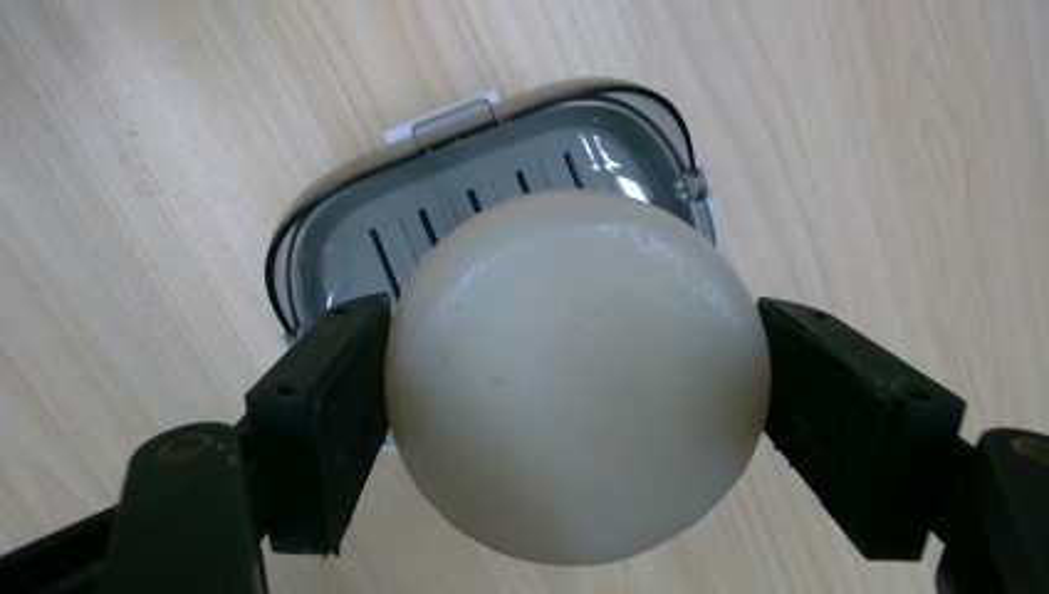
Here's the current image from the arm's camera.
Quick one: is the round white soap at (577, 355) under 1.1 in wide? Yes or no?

no

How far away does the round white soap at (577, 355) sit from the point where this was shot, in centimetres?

around 7.5 cm

